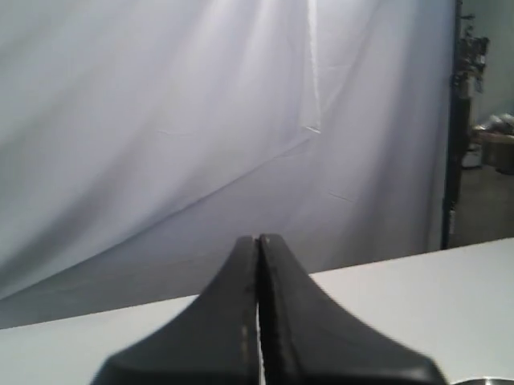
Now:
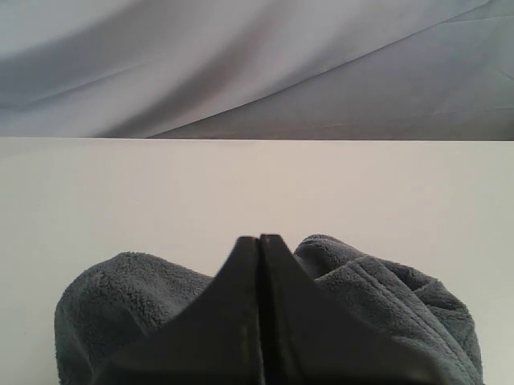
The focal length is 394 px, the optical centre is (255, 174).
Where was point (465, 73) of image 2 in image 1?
[300, 195]
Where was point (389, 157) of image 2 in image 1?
hidden
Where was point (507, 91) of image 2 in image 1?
[335, 205]
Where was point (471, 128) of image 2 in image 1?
[315, 238]
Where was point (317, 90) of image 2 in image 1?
[178, 225]
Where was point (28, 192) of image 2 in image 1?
out of view
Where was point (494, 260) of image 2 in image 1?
out of view
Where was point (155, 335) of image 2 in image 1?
on the gripper
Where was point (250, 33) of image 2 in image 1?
[104, 183]
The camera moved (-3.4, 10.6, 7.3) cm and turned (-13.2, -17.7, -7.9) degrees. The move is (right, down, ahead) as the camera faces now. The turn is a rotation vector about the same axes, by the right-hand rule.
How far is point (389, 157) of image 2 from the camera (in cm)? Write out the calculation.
Match in image 1: hidden, so can't triangulate
Estimated depth ≈ 64.0 cm
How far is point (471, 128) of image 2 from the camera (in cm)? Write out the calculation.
Match in image 1: (315, 238)
Lens distortion: small
Without the rotation = (315, 238) rotated by (13.2, 17.7, 7.9) degrees = (444, 165)
Disparity in y = 165 - 128 = 37 px
Pixels from centre = 165 - 174 = -9 px
Depth = (focal length · move down - pixels from centre · move ahead) / disparity = (394 · 10.6 - (-9) · 7.3) / 37 = (4176.4 - (-65.7)) / 37 = 4242.1 / 37 = 114.7 cm
